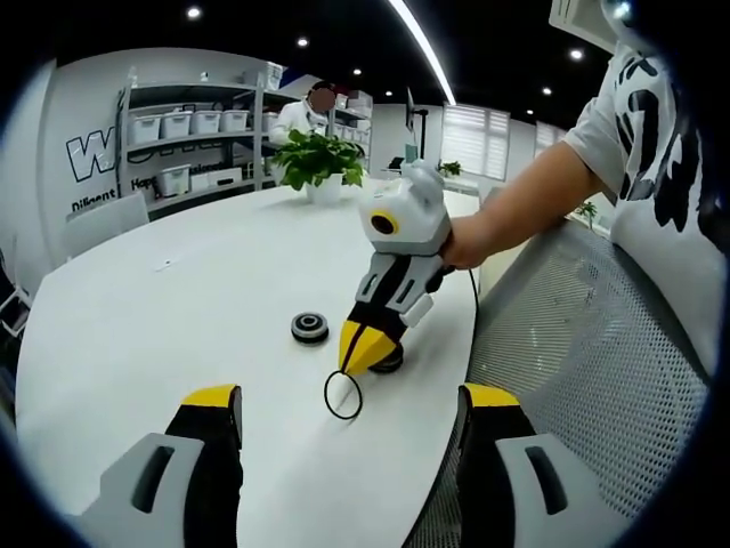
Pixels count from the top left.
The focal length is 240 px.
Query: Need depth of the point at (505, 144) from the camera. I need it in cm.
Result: 405.1 cm
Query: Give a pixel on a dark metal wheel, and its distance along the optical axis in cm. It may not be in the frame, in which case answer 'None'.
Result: (389, 364), 22.6 cm
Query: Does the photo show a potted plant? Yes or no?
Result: yes
